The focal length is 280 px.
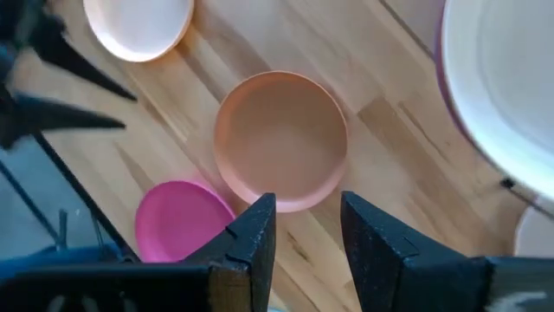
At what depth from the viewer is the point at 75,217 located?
20.81 inches

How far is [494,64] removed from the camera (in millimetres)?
165

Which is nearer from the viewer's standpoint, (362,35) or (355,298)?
(362,35)

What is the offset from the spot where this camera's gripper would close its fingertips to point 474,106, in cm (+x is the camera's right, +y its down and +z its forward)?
(9.8, -4.7, 4.8)

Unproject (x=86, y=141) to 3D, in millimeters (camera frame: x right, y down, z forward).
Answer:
(-345, -26, 491)

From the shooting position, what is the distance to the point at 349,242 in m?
0.092

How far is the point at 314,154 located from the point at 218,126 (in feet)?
0.456

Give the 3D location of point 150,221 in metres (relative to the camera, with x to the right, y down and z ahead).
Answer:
(-0.217, 0.107, 0.462)

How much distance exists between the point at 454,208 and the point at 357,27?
24.8 centimetres

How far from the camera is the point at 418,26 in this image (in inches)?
12.35

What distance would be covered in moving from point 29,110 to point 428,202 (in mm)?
395

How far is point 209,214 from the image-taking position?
17.23 inches

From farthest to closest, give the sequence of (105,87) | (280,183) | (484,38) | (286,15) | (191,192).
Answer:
1. (191,192)
2. (280,183)
3. (286,15)
4. (105,87)
5. (484,38)

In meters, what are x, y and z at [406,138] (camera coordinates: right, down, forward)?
(0.151, -0.022, 0.339)

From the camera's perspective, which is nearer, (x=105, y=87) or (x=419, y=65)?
(x=105, y=87)

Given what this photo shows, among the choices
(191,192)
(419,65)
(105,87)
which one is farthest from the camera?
(191,192)

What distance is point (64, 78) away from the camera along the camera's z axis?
1.569 ft

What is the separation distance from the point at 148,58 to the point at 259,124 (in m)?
0.191

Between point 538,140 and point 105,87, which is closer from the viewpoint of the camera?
point 538,140

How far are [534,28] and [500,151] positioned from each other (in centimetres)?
7.6

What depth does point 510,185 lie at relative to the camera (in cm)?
31.7

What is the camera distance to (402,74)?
32.7 centimetres

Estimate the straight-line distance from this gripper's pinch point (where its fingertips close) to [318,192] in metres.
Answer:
0.272

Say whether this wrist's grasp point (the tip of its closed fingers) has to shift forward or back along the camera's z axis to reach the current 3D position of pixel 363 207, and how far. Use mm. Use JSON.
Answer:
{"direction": "back", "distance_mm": 20}

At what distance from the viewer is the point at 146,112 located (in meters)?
0.442

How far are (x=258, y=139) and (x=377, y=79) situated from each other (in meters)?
0.173

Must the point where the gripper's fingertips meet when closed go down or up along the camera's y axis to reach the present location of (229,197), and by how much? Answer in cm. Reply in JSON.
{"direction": "down", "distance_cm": 4.3}
